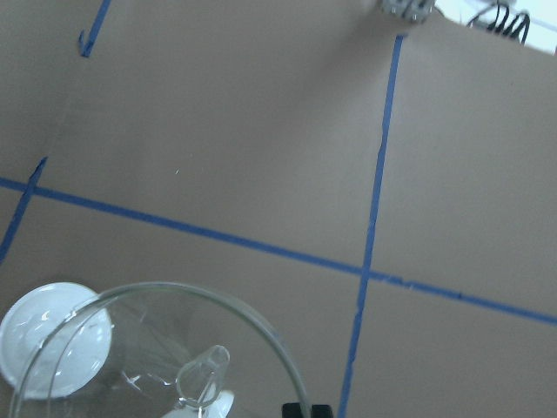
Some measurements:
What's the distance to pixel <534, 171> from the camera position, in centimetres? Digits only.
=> 57.0
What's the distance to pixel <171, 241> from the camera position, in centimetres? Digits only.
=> 46.1
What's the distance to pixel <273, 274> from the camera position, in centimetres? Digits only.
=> 47.1
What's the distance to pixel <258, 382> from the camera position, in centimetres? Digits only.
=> 43.9
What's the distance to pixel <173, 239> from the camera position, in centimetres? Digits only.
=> 46.2
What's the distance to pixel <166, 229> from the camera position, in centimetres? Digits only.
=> 46.4
